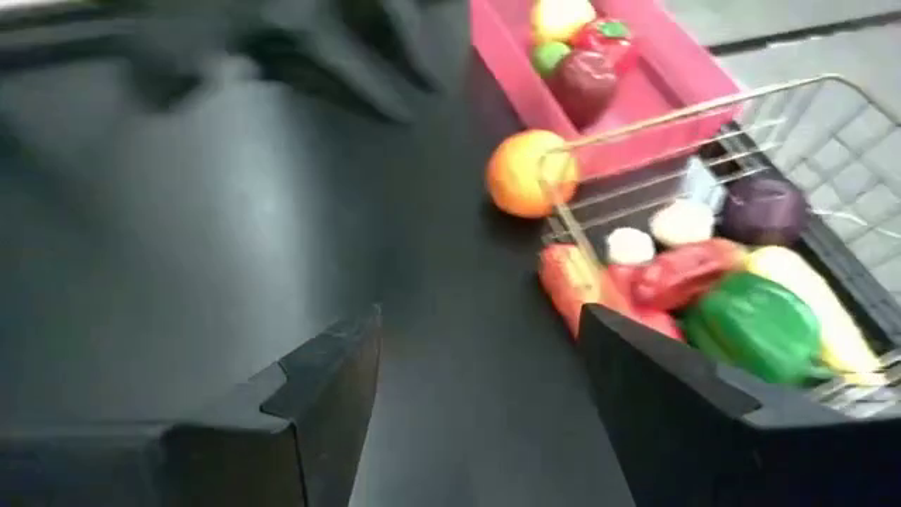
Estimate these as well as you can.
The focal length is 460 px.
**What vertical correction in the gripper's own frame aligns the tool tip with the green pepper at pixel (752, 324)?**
Down by 9.7cm.

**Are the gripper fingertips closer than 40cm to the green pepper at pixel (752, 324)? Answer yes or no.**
Yes.

